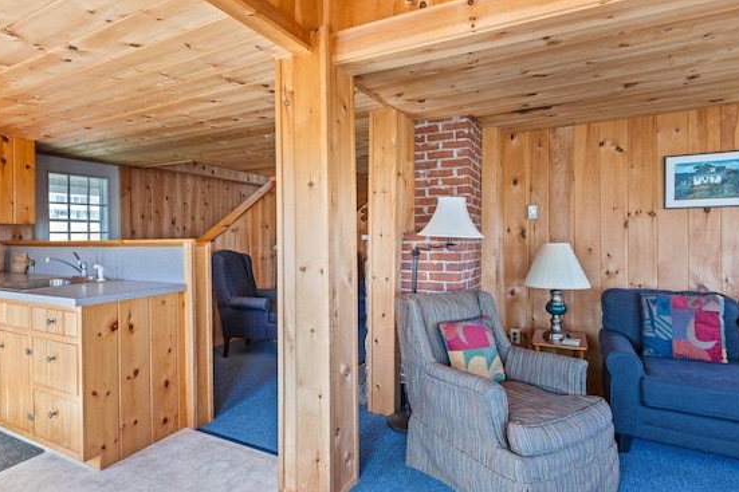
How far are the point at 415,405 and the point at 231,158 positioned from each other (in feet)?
12.1

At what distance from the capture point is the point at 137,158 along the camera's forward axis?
14.7 feet

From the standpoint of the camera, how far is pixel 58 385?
2.21 m

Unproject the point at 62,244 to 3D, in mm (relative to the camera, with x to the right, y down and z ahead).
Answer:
(-2341, -12, 3230)

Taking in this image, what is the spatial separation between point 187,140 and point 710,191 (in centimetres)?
406

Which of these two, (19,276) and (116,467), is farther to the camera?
(19,276)

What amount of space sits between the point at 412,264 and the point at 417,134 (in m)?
0.96

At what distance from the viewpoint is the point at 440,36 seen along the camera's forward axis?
1580 mm

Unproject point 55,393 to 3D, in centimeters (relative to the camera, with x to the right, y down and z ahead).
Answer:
(-164, 77, 223)

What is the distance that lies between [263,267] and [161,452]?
303cm

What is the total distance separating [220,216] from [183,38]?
4251 millimetres

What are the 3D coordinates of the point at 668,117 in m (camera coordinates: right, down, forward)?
(2.11, -0.91, 2.97)

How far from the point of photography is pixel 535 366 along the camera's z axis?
2217 millimetres

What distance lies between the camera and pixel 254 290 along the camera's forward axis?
15.2 feet

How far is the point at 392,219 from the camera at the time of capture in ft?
9.15

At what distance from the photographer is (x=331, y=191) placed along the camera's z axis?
1.86 meters

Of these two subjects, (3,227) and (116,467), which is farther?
(3,227)

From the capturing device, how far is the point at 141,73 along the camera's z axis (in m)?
2.15

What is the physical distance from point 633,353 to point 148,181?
5.07m

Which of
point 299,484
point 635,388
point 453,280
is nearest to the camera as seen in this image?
point 299,484

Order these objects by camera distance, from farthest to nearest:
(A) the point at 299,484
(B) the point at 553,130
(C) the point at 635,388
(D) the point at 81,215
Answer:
(D) the point at 81,215 > (B) the point at 553,130 > (C) the point at 635,388 > (A) the point at 299,484

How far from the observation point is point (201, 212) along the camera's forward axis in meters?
5.55

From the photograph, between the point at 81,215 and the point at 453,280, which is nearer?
the point at 453,280
